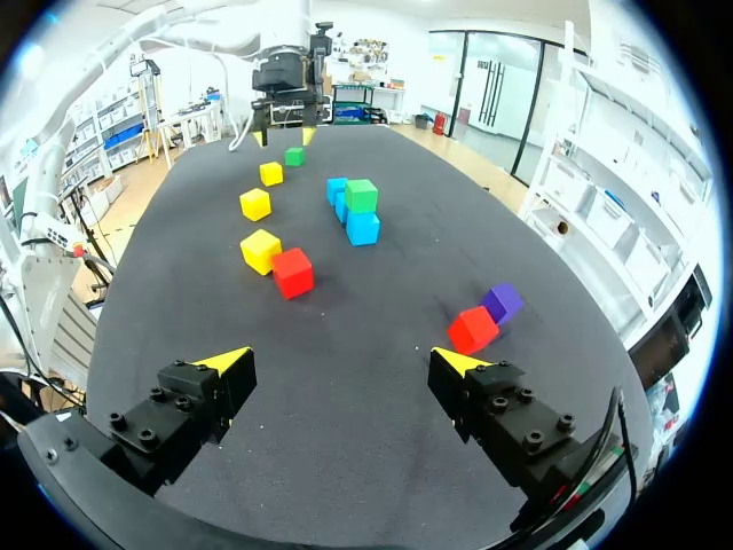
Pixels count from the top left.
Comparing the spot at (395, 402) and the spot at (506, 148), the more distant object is the spot at (506, 148).
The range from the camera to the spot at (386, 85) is three hundred thirteen centimetres.
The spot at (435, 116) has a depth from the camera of three hundred thirty centimetres.
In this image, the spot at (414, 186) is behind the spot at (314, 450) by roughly twenty-seven centimetres.
